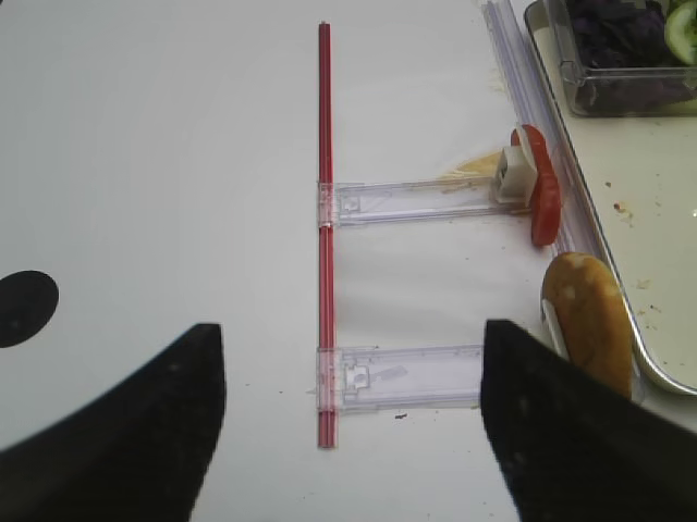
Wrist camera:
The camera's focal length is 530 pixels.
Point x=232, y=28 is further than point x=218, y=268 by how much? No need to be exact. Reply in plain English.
Estimated 16 cm.

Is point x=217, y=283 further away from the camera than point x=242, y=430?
yep

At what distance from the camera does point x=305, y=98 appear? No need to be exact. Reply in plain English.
48 cm.

